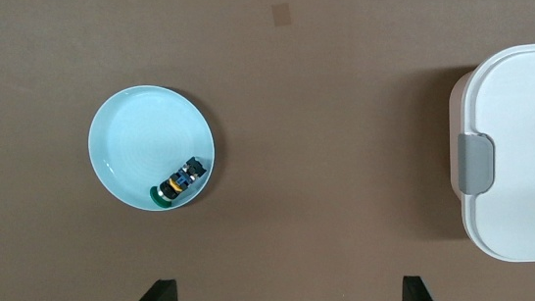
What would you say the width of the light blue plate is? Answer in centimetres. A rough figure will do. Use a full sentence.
The width across the light blue plate works out to 19 centimetres.

